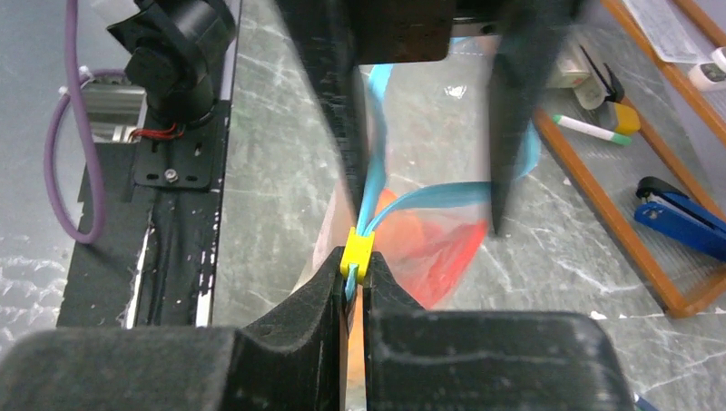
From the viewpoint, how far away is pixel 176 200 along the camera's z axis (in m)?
0.391

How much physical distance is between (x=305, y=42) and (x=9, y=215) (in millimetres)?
379

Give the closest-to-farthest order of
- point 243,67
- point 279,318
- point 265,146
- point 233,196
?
point 279,318
point 233,196
point 265,146
point 243,67

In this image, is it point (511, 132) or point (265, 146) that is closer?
point (511, 132)

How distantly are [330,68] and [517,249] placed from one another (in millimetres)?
398

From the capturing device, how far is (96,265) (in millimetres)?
348

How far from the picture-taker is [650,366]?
0.432m

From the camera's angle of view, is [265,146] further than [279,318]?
Yes

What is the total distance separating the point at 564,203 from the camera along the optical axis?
0.502 meters

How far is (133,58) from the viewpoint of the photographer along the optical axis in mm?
320

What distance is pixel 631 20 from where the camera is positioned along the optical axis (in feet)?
1.394

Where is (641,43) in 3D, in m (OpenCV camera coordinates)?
(0.304, -0.177, 0.418)

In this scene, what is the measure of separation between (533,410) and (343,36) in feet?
0.378

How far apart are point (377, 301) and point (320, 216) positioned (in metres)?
0.334

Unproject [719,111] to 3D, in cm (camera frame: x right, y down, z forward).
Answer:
(37.9, -10.0, 40.3)

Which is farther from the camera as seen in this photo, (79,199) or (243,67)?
(243,67)

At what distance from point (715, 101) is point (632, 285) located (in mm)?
225

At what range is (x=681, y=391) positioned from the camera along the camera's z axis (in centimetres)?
42.8

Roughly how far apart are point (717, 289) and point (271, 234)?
52.1 centimetres

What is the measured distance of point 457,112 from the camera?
1.725 ft

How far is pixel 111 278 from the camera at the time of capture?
346 mm

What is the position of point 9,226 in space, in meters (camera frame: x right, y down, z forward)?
(-0.307, 0.018, 0.347)

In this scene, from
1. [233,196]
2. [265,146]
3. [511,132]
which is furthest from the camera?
[265,146]
